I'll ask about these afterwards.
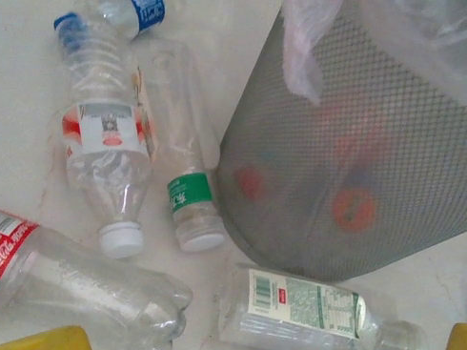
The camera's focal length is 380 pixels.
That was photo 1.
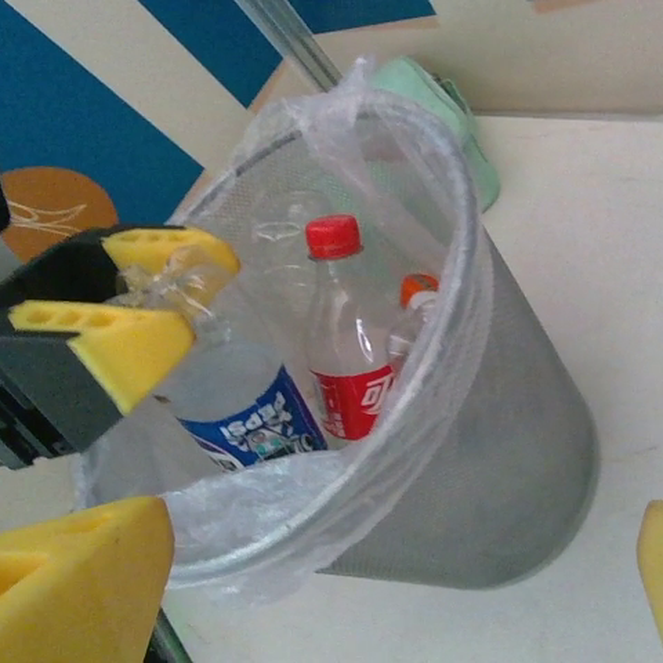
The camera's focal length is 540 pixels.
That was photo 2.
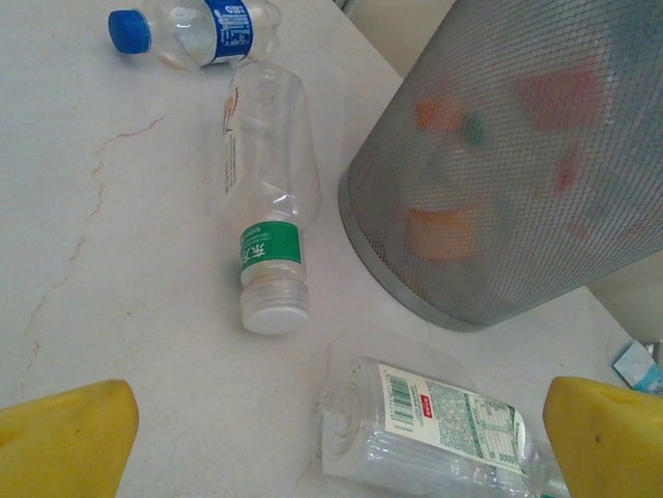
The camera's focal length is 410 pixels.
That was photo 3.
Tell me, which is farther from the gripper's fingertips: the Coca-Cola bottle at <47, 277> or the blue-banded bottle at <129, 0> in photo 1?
the blue-banded bottle
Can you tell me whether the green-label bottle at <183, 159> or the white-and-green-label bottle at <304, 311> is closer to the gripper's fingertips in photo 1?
the white-and-green-label bottle
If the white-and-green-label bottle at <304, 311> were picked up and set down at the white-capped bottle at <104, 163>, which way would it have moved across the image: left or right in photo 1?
left
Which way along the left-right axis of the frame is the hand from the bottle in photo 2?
right
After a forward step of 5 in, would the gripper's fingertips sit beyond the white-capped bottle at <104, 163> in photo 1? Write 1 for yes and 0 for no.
0
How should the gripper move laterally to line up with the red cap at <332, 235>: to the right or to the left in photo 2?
left
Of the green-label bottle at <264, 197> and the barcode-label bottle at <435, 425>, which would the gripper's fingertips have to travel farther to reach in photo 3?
the green-label bottle
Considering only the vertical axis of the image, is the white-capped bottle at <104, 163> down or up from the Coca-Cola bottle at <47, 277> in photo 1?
up
